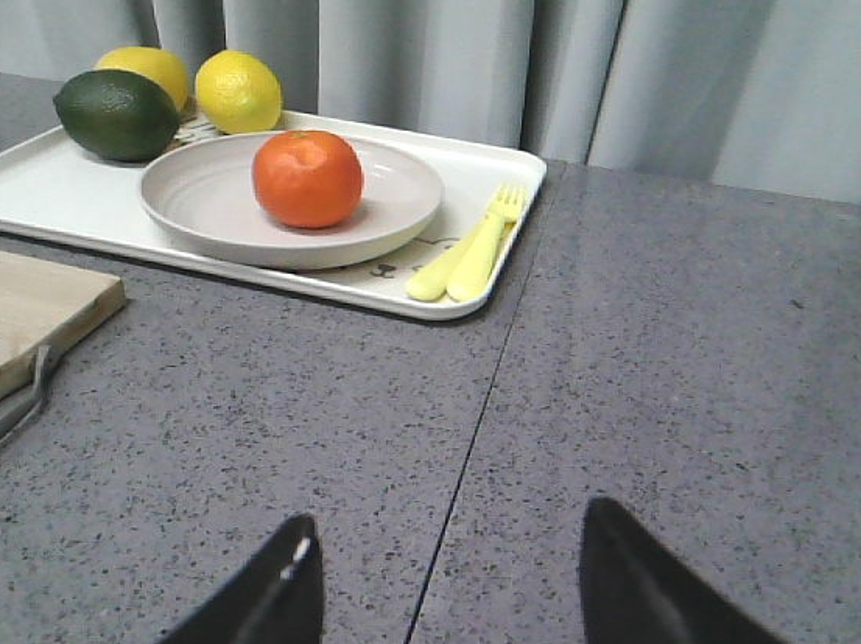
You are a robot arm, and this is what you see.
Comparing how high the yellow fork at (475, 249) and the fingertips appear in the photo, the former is higher.
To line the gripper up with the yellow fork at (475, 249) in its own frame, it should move 0.7 inches to the right and 1.4 inches down.
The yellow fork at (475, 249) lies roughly 14.8 inches from the fingertips.
